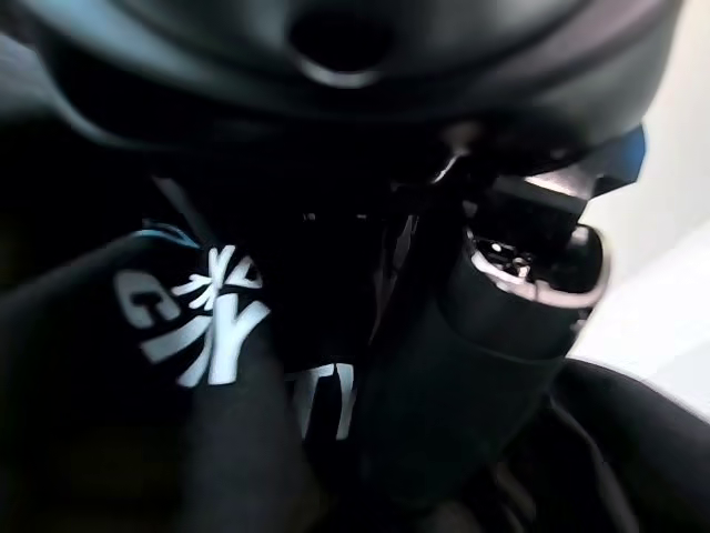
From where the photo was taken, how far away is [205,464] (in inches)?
3.13

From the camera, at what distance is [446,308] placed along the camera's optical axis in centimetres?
6.5

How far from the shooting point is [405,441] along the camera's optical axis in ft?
0.268

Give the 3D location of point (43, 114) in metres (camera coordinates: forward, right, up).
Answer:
(0.114, -0.113, 0.057)

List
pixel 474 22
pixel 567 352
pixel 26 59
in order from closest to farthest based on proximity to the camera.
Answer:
pixel 474 22 < pixel 567 352 < pixel 26 59

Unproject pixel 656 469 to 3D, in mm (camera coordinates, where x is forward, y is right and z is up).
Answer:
(79, 67, -45)

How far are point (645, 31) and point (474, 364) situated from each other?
2.21 inches

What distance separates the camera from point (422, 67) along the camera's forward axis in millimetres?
47

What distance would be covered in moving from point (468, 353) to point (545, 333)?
0.014 metres

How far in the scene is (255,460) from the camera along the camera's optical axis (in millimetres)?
79

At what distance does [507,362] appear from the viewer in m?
0.064

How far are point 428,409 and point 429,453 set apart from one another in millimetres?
14

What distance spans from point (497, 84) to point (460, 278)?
0.030 meters

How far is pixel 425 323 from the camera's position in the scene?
0.228 ft

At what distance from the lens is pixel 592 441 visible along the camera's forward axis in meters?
0.090

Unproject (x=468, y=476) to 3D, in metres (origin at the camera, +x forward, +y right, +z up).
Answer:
(0.084, 0.024, -0.049)

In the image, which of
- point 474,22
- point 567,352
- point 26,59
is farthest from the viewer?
point 26,59

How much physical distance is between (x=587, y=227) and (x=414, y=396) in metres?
0.052

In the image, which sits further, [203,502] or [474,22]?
[203,502]

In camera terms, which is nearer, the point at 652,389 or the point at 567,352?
the point at 567,352

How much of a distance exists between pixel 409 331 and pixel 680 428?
0.073 metres

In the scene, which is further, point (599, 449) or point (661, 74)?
point (599, 449)

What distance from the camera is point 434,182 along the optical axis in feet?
0.219
